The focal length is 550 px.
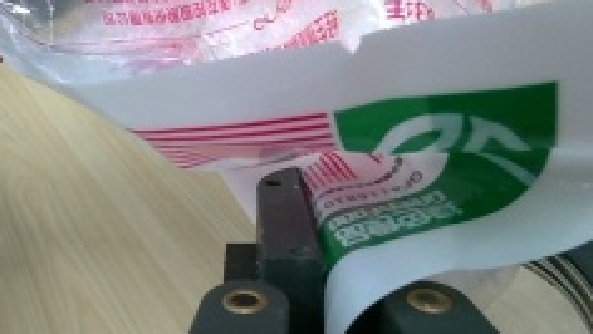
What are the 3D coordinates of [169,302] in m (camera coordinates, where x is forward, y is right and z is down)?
(0.233, -0.055, 0.059)

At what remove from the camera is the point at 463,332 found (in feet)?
0.213

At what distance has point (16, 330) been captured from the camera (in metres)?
0.242

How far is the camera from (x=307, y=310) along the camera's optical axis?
0.082m

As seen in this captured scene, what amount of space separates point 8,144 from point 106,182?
4.12 inches

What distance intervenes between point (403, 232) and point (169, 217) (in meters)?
0.200

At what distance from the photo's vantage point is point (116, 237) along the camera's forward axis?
0.883 ft

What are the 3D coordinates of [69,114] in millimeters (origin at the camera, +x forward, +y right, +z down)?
(362, -155, -36)

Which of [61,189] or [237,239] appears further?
[61,189]

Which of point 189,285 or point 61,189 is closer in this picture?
point 189,285

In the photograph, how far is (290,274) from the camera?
0.082 metres

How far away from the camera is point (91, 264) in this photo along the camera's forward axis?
10.21 inches

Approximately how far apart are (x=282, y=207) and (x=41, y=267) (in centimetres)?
21.6

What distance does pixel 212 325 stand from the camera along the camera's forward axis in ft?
0.217

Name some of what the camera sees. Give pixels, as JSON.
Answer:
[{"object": "green logo", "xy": [478, 182]}]

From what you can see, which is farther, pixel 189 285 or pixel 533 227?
pixel 189 285

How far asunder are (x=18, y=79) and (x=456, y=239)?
1.381 ft

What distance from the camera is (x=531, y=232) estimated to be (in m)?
0.084
